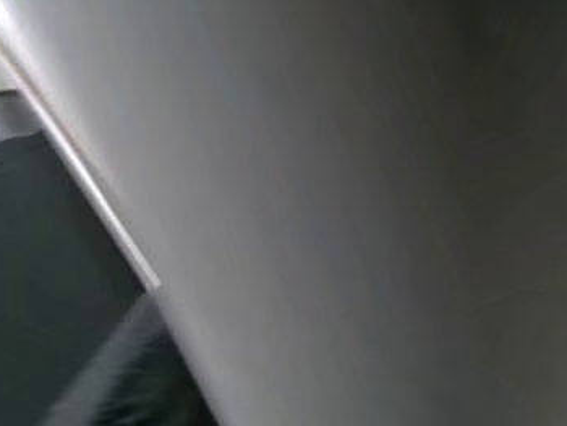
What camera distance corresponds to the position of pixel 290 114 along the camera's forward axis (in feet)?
0.152

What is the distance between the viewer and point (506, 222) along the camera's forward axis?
0.149ft

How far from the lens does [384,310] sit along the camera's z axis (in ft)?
0.168

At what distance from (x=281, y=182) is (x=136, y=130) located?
0.014 metres

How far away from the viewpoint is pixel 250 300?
0.058 meters

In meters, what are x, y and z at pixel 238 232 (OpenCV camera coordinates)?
(-0.003, 0.002, 0.054)

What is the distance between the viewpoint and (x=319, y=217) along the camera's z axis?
49 mm

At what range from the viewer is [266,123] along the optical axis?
0.157 ft

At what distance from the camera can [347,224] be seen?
4.9 cm

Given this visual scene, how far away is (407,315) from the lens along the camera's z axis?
2.00 inches

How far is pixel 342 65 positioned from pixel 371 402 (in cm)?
2.9

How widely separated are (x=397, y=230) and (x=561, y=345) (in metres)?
0.017

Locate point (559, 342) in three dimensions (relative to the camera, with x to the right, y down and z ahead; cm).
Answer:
(2.2, 1.0, 5.0)

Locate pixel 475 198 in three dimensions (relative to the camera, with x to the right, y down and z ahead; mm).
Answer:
(14, -1, 45)

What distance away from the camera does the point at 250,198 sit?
5.2 cm
